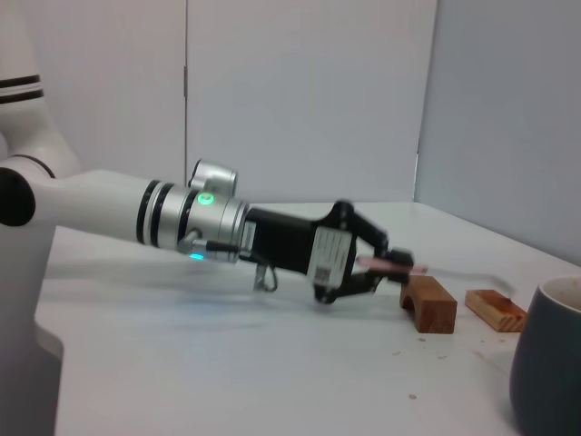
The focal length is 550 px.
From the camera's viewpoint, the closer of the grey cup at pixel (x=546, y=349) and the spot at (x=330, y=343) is the grey cup at pixel (x=546, y=349).
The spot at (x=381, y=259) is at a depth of 460 millimeters.
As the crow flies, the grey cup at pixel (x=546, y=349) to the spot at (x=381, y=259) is 175 millimeters.
